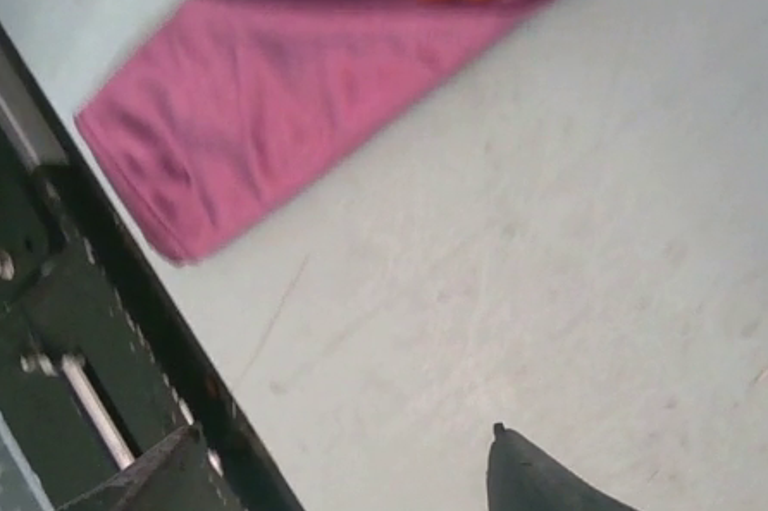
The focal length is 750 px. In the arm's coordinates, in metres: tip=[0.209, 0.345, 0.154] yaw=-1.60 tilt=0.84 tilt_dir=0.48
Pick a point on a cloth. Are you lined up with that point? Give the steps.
Cloth: at (300, 54)
Going straight down, the gripper lands at: (535, 341)
Error right in the picture ≈ -0.082 m
Error up in the picture ≈ 0.104 m
Picture right, in the arm's axes = (cos(yaw), sin(yaw)) = (cos(-1.60), sin(-1.60)) = (-0.029, -1.000)
Picture up, in the arm's axes = (-sin(yaw), cos(yaw)) = (1.000, -0.029)
Move = error right × picture right + error up × picture up = -0.082 × (-0.029, -1.000) + 0.104 × (1.000, -0.029) = (0.106, 0.079) m
Goal = tip + move = (0.209, 0.345) + (0.106, 0.079) = (0.315, 0.424) m
Length of the move = √(0.106² + 0.079²) = 0.132 m
Lined up (within 0.02 m)? 0.132 ≥ 0.02, so no
